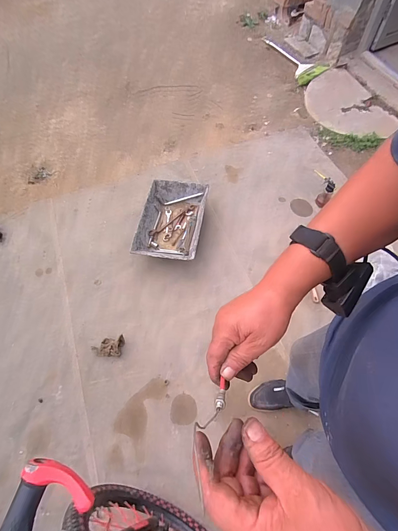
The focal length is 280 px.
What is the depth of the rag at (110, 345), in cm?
121.6
